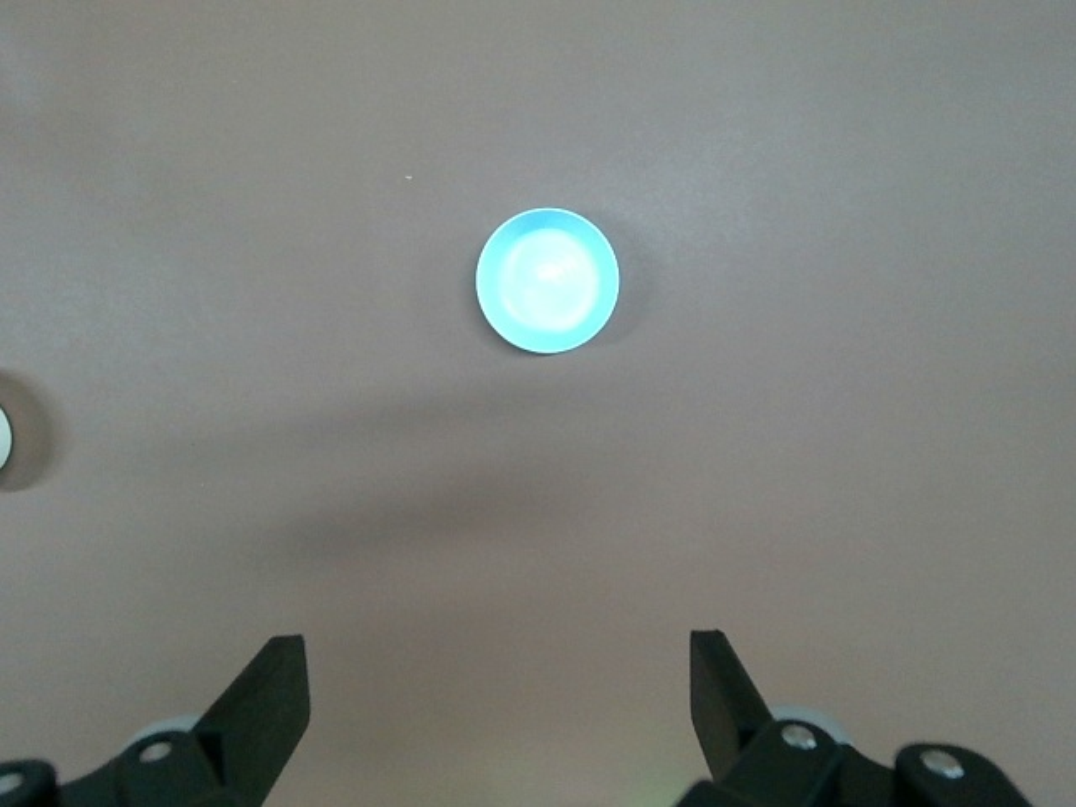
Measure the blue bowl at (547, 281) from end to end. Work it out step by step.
True size ≈ 12.5 cm
Opposite edges: (474, 281), (619, 281)
Size in pixels = 619 − 474 = 145 px
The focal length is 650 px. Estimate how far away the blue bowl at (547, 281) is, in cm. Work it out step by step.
Distance = focal length × true size ÷ size in pixels = 650 × 12.5 ÷ 145 = 56.0 cm
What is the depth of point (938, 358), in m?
0.593
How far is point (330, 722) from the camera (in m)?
0.672
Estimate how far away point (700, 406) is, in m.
0.607
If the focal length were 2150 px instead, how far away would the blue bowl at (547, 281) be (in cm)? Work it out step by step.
Distance = focal length × true size ÷ size in pixels = 2150 × 12.5 ÷ 145 = 185.3 cm
